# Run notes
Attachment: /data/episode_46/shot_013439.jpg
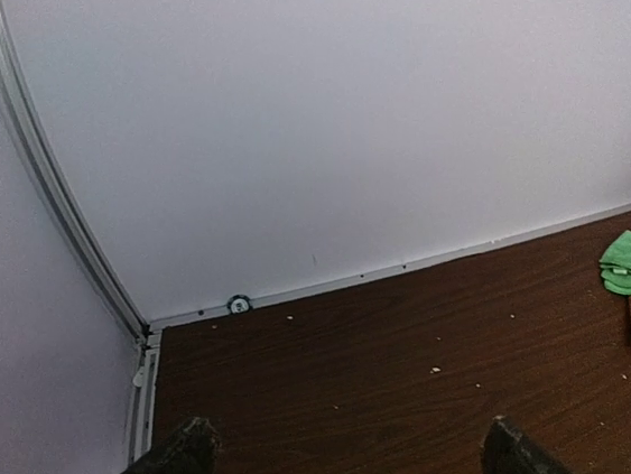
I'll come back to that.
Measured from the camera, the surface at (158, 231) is 50 cm away.
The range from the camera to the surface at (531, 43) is 42 cm.
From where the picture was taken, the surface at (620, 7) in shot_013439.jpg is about 38 cm away.
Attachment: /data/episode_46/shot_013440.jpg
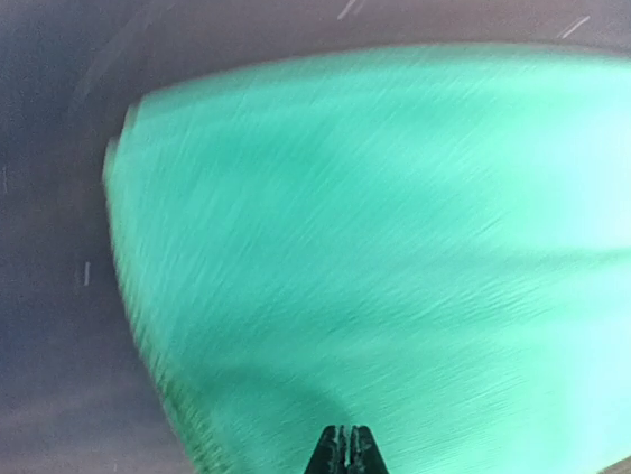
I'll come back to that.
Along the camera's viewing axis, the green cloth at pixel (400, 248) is 10 cm out.
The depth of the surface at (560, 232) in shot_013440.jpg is 10 cm.
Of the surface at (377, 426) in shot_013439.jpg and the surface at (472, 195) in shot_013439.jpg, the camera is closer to the surface at (377, 426) in shot_013439.jpg.
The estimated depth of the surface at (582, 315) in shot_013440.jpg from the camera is 10 cm.
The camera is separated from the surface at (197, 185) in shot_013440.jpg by 10 cm.
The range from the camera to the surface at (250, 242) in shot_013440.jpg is 10 cm.
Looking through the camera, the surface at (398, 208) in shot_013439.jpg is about 54 cm away.
